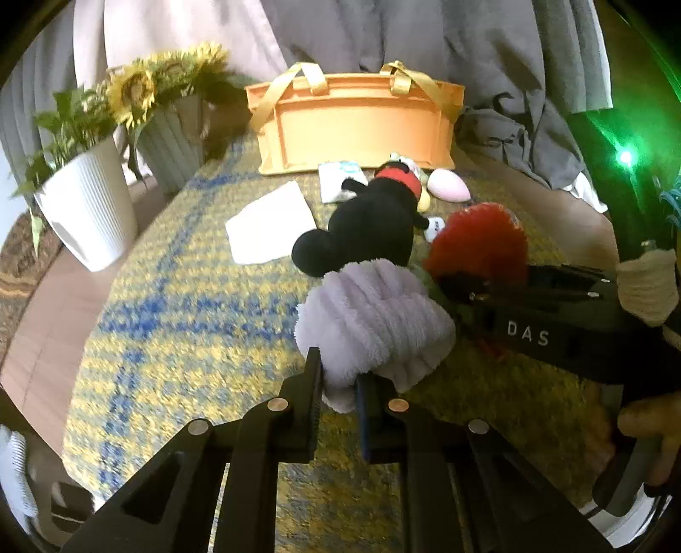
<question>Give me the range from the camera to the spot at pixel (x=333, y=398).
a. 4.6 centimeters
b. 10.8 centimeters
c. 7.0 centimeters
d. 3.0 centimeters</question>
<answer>b.</answer>
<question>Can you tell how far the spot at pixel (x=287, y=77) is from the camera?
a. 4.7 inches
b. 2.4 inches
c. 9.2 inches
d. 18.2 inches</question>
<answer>c.</answer>
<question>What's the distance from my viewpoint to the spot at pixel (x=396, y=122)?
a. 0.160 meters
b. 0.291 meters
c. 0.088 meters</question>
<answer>b.</answer>
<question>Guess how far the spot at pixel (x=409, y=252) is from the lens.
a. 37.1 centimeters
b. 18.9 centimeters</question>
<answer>b.</answer>
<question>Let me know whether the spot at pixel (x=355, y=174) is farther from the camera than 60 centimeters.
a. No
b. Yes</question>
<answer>a.</answer>
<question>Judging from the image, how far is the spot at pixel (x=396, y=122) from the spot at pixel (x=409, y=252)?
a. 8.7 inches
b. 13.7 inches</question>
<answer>a.</answer>
